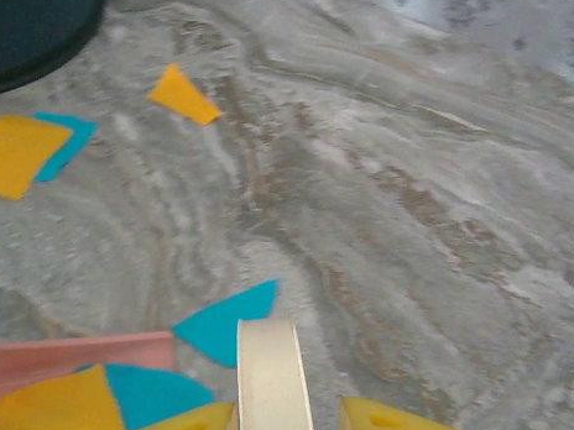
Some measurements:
depth of point (152, 334) (inches):
11.0
the pink dustpan camera depth (inches):
10.3
